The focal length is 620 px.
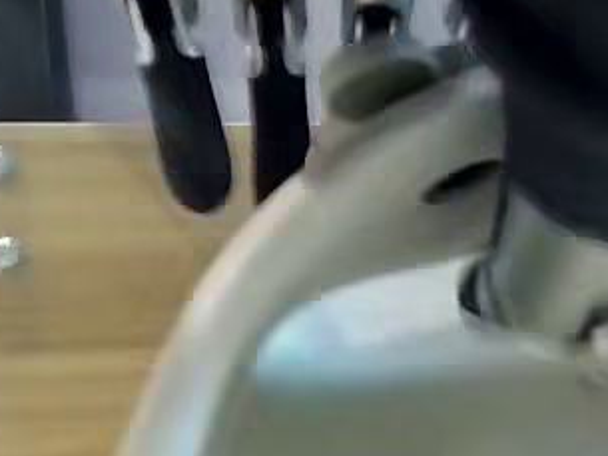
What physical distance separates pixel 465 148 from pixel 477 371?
0.091m

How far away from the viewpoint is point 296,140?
0.520 ft

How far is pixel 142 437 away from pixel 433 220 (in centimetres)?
6.1

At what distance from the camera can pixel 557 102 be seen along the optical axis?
0.067 meters

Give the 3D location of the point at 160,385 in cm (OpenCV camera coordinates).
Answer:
(-1.9, 2.1, 8.4)

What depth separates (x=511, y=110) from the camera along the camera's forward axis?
75 millimetres

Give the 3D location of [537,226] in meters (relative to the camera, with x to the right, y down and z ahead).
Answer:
(0.034, 0.000, 0.089)

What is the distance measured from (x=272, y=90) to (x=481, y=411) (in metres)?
0.099

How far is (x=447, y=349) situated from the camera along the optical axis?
6.80 inches

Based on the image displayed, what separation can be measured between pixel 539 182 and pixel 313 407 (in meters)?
0.091

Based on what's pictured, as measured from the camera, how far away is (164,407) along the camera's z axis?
0.083m

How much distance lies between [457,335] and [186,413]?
110 millimetres

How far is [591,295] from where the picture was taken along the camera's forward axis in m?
0.096

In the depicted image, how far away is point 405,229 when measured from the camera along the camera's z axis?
0.374 ft

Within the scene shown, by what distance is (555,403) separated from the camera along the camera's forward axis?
163 millimetres

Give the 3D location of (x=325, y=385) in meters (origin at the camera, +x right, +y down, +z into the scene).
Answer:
(0.006, 0.040, 0.157)

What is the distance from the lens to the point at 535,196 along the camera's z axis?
8.2cm
